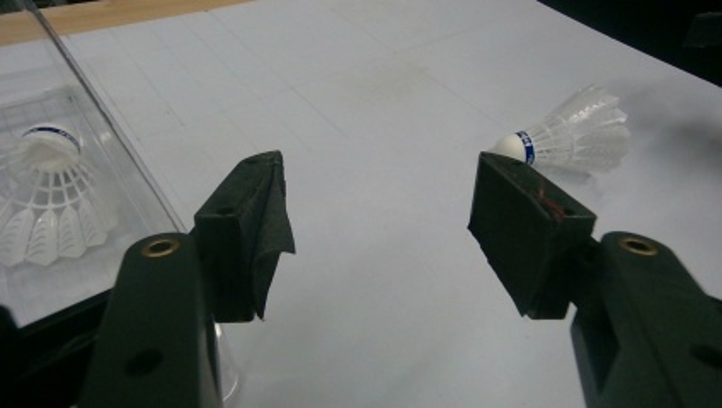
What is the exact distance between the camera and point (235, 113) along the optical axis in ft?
0.888

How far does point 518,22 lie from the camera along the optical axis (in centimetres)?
45.3

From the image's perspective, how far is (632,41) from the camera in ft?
1.547

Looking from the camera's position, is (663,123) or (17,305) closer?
(17,305)

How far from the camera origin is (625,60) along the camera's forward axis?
425 mm

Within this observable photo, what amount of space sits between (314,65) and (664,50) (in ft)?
1.458

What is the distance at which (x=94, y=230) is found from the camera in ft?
0.607

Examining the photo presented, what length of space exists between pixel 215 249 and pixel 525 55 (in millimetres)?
423

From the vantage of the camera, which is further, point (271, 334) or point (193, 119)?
point (193, 119)

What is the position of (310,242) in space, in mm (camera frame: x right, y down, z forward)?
(-29, 21, 209)

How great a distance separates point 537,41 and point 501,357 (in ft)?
1.261

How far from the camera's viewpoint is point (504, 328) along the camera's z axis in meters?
0.193

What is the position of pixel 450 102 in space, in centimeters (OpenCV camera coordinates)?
(7.7, -8.8, 32.1)

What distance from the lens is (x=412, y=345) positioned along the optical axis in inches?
7.09

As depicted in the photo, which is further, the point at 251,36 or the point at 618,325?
the point at 251,36

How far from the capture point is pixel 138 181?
217 mm

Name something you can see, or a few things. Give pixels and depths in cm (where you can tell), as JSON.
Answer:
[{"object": "shuttlecock", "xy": [569, 130], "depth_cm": 25.2}, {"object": "clear tray", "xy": [92, 138]}]

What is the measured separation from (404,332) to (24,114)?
27.6 cm
